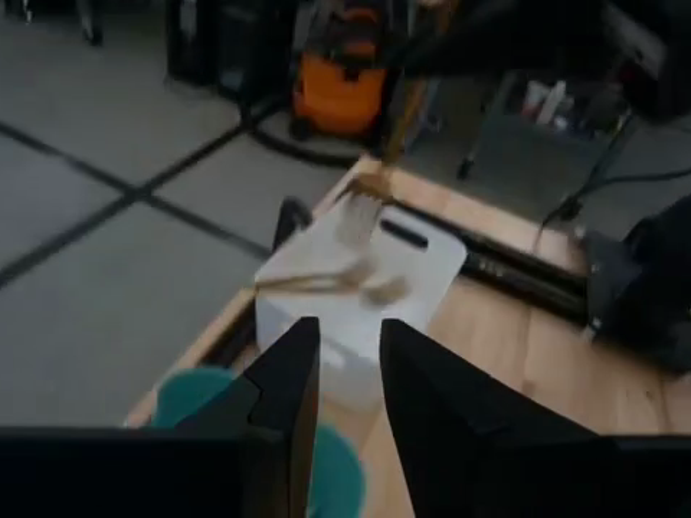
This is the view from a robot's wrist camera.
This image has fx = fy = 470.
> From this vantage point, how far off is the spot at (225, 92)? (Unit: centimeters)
Roughly 278.5 cm.
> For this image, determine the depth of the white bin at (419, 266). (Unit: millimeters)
The camera is 476 mm from the white bin at (419, 266).
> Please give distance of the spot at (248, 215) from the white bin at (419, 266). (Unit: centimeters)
Around 156.4 cm.
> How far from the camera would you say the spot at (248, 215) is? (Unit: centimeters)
About 195.1 cm from the camera.
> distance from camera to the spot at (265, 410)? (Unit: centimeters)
I'd estimate 6.2 cm.
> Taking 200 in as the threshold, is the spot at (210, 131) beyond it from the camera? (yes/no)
No.
